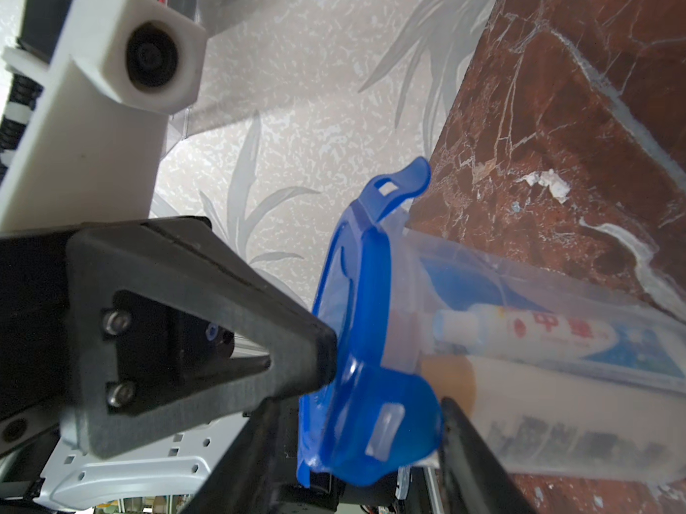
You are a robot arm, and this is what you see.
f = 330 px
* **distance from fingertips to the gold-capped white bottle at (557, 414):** 6 centimetres
